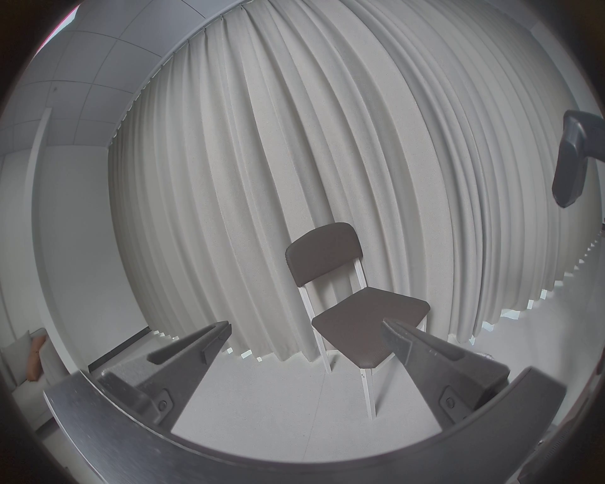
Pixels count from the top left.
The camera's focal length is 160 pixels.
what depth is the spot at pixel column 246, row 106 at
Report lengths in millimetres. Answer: It's 702mm away.
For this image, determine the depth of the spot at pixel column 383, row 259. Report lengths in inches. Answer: Its depth is about 28.7in.
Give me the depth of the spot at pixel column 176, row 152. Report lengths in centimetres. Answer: Estimated at 83.5cm.
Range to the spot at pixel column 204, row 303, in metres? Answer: That's 1.070m.
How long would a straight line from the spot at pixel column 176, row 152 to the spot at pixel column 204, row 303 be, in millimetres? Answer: I'd say 1092mm.
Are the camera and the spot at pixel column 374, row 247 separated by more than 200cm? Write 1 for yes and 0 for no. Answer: 0
